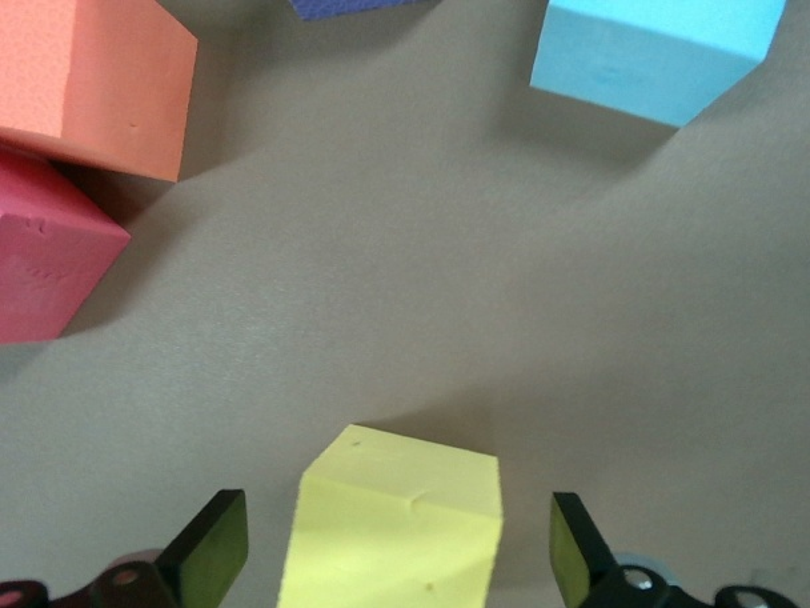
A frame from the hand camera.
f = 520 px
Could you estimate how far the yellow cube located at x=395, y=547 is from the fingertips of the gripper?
0.4in.
